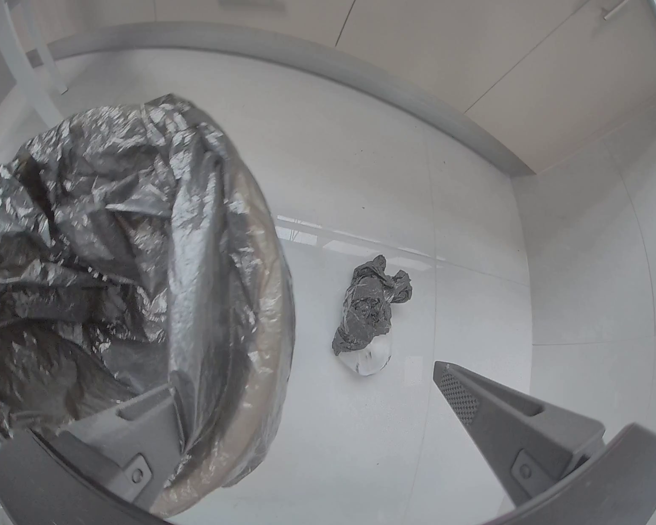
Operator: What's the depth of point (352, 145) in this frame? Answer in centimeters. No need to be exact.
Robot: 45 centimeters
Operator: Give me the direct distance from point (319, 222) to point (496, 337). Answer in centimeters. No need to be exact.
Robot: 54 centimeters
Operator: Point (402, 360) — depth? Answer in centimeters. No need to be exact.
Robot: 38 centimeters
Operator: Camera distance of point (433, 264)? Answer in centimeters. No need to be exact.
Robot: 45 centimeters
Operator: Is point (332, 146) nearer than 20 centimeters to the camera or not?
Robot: no
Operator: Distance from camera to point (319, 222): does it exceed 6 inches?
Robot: yes
